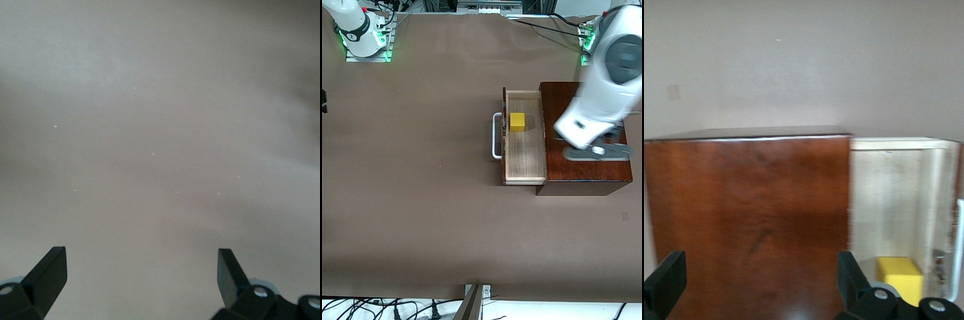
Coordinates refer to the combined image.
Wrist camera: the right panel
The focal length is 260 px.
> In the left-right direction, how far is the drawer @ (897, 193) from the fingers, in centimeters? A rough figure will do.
right: 19
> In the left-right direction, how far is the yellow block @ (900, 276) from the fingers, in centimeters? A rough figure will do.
right: 18
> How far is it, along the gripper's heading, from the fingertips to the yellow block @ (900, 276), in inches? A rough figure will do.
7
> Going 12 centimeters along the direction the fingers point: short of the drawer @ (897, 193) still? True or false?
true
